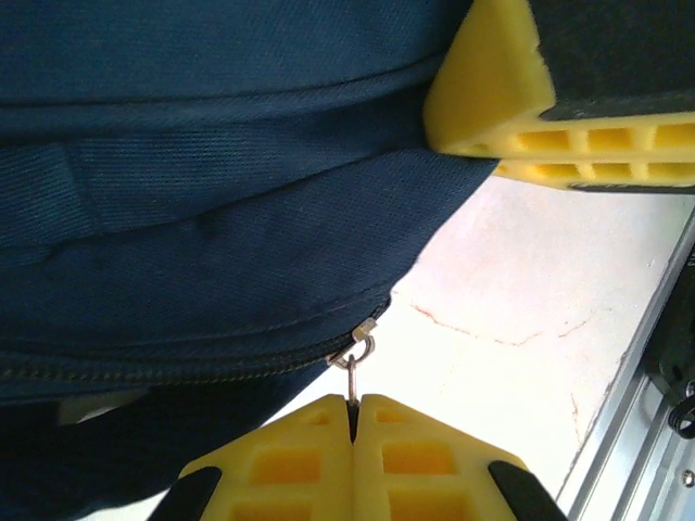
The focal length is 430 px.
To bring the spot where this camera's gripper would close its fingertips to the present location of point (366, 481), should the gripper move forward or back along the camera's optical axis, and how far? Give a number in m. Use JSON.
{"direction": "back", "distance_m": 0.034}

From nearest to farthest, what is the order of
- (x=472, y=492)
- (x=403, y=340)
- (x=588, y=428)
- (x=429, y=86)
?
(x=472, y=492) → (x=429, y=86) → (x=403, y=340) → (x=588, y=428)

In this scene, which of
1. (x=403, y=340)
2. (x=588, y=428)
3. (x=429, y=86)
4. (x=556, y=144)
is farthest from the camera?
(x=588, y=428)

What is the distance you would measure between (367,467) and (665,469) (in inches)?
10.89

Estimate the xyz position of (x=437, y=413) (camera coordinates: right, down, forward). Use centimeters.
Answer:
(3.9, 6.6, 18.5)

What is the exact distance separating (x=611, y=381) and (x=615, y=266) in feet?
0.212

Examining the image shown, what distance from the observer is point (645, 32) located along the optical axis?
6.5 cm

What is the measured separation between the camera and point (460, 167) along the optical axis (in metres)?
0.114

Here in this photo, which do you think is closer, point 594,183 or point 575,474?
point 594,183

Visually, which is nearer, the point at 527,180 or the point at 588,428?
the point at 527,180

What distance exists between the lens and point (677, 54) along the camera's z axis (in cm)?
6.3

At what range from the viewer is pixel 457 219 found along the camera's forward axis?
0.647 ft

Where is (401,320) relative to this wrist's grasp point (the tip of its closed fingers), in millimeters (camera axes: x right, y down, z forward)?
(21, -9, 87)

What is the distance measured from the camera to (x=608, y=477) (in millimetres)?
228

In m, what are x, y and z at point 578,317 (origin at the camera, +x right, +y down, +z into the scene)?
(0.123, 0.031, 0.227)

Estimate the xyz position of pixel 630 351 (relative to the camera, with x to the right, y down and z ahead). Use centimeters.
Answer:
(16.3, 5.3, 24.4)

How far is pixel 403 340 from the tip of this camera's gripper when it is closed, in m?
0.090

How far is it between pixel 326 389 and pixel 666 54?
0.141 meters

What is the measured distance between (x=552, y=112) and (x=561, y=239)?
17.1 centimetres

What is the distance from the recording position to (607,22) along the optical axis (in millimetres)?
68

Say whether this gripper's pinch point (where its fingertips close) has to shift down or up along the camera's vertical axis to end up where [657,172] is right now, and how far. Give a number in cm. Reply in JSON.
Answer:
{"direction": "up", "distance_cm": 5.3}

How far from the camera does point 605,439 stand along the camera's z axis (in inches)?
9.04

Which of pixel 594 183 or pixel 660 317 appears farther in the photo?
pixel 660 317

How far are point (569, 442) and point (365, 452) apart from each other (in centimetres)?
19.8

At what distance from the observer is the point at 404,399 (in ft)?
0.585

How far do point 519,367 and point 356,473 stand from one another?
168 millimetres

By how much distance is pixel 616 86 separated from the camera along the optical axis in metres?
0.067
